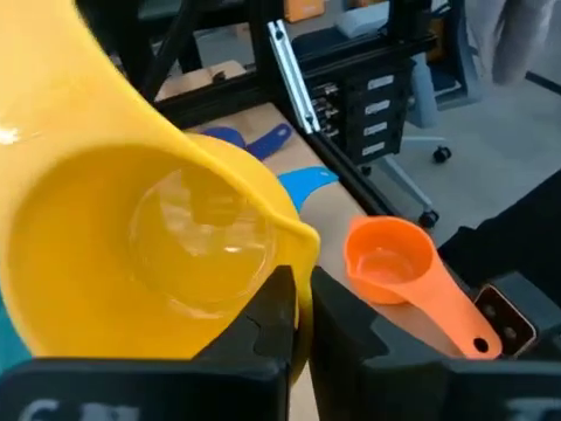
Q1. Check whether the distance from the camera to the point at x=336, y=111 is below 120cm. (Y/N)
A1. Y

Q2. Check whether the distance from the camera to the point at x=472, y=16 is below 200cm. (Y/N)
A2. Y

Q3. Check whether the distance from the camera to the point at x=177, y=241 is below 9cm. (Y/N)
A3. N

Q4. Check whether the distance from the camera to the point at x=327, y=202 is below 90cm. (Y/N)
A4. Y

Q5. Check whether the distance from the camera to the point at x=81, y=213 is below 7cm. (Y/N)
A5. N

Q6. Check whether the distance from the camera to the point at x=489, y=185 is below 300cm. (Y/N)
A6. Y

